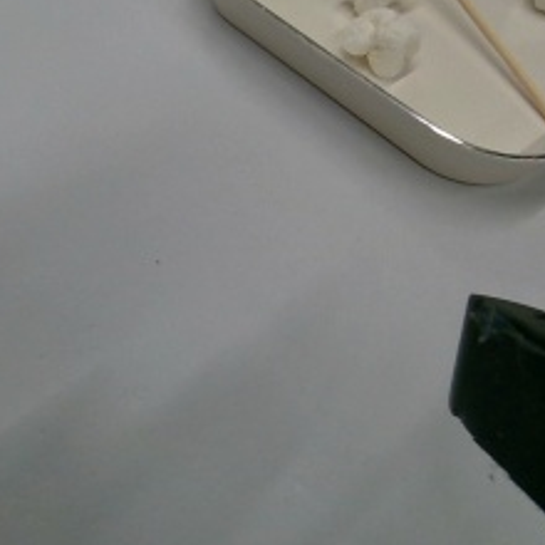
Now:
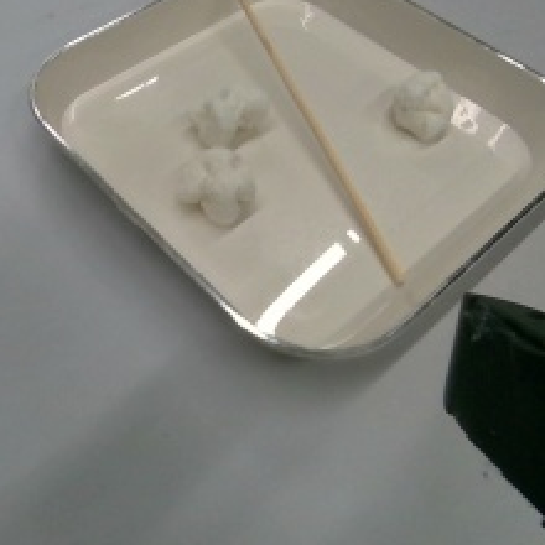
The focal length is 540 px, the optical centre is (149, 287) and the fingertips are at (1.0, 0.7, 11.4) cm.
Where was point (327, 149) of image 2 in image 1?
[474, 23]
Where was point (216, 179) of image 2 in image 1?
[388, 28]
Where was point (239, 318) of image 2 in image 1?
[434, 128]
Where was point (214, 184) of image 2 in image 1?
[387, 32]
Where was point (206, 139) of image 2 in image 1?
[363, 8]
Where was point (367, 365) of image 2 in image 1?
[537, 192]
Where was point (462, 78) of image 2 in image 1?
out of view
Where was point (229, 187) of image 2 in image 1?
[402, 33]
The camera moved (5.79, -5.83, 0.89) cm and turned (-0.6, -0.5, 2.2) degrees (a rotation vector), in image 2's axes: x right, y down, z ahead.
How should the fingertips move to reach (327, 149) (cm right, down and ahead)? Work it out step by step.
In image 1: (474, 23)
Lens distortion: small
With the camera's turn undone = (474, 23) rotated by (0.6, 0.5, -2.2) degrees = (472, 2)
Disparity in y = 2 - 149 = -147 px
Pixels from centre = 2 - 287 = -285 px
Depth = (focal length * move down - pixels from centre * move ahead) / disparity = (540 * (-5.83) - (-285) * 0.89) / (-147) = (-3148.2 - (-253.65)) / (-147) = -2894.55 / (-147) = 19.7 cm
Right of the camera = (x - centre x) * depth / focal length = (327 - 149) * 19.7 / 540 = 6.5 cm
Down from the camera = (y - centre y) * depth / focal length = (149 - 287) * 19.7 / 540 = -5.0 cm
Offset = (right, down, depth) - fingertips = (6.5, -5.0, 19.7) - (1.0, 0.7, 11.4) = (5.5, -5.7, 8.3) cm
Would closing now pinch that exact spot? no
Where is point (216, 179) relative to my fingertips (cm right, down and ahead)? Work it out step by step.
In image 1: (388, 28)
Lens distortion: small
With the camera's turn undone = (388, 28) rotated by (0.6, 0.5, -2.2) degrees = (385, 11)
Disparity in x = 385 - 216 = 169 px
Pixels from centre = 385 - 149 = 236 px
Depth = (focal length * move right - pixels from centre * move ahead) / disparity = (540 * 5.79 - 236 * 0.89) / 169 = (3126.6 - 210.04) / 169 = 2916.56 / 169 = 17.3 cm
Right of the camera = (x - centre x) * depth / focal length = (216 - 149) * 17.3 / 540 = 2.1 cm
Down from the camera = (y - centre y) * depth / focal length = (179 - 287) * 17.3 / 540 = -3.5 cm
Offset = (right, down, depth) - fingertips = (2.1, -3.5, 17.3) - (1.0, 0.7, 11.4) = (1.1, -4.2, 5.9) cm
Would closing now pinch that exact spot? no
